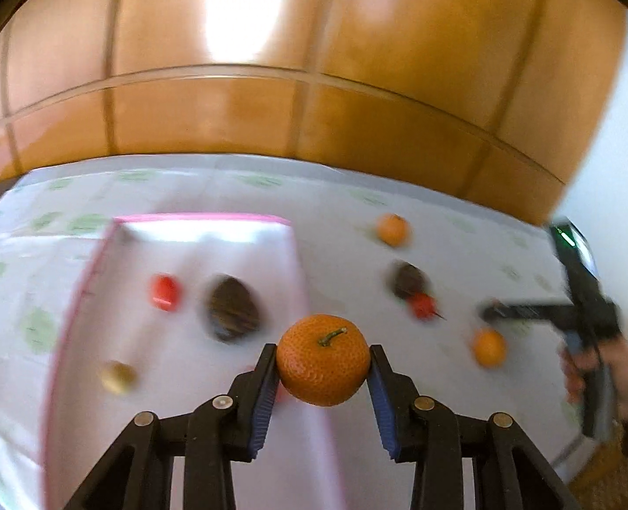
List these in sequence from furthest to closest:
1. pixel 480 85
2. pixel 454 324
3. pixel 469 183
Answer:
pixel 469 183, pixel 480 85, pixel 454 324

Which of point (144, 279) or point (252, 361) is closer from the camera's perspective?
point (252, 361)

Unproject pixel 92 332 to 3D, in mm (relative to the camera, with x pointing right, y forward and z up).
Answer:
(-184, 160, -58)

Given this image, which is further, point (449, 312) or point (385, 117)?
point (385, 117)

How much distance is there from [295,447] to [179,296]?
14.3cm

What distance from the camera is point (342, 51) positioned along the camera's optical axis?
1.145 ft

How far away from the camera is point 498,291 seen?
322 mm

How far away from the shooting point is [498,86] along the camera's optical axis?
0.37 metres

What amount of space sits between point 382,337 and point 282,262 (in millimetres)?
118

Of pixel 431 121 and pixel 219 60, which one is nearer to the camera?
pixel 219 60

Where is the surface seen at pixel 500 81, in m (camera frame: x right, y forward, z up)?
(0.366, 0.360, 0.363)

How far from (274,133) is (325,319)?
425 millimetres

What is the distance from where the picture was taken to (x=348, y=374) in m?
0.09

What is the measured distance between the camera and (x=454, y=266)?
33.6cm

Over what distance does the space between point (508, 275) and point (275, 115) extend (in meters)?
0.48

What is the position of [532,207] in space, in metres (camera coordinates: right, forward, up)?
(0.614, 0.571, 0.153)

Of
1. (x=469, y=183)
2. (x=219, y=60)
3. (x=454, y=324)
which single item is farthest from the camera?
(x=469, y=183)

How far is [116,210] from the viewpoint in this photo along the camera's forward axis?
27.9cm

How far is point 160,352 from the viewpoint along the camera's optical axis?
169 millimetres

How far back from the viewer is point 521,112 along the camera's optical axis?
0.40 metres

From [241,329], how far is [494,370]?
25.6cm

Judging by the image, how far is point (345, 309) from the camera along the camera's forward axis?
24.2 cm

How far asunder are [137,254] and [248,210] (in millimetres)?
145
